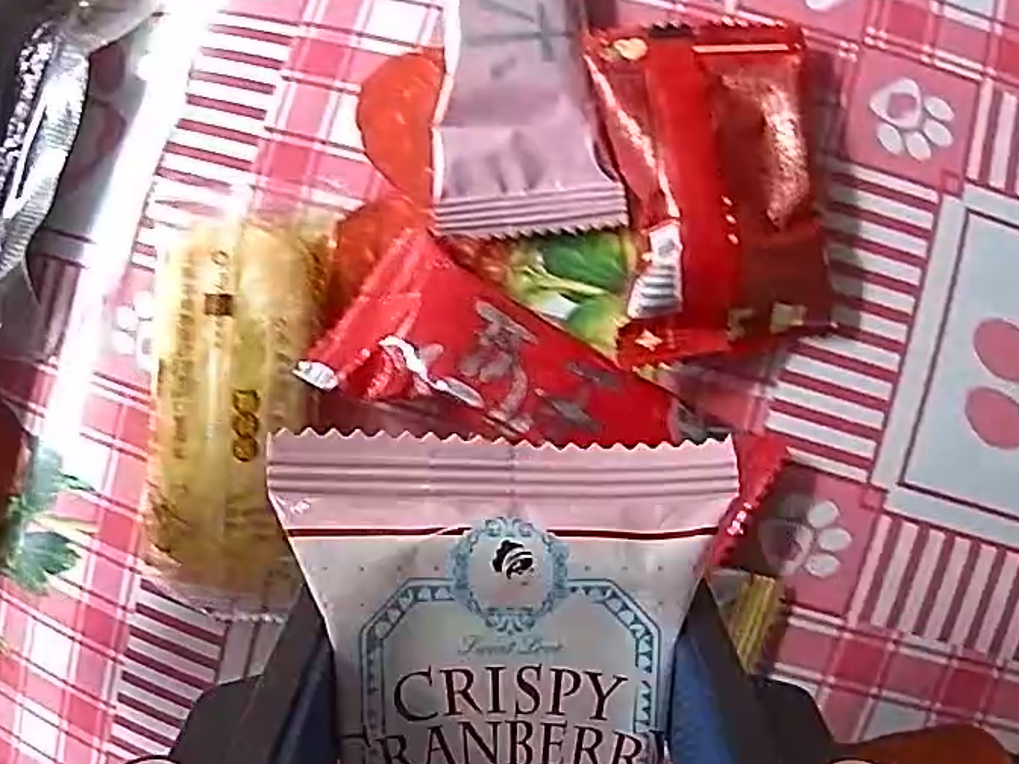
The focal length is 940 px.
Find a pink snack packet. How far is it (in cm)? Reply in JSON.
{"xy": [514, 118], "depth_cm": 21.9}
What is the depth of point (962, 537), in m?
0.204
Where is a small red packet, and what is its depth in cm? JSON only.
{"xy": [701, 105], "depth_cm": 20.5}
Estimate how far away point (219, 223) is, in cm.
22.7
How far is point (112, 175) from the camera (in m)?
0.242
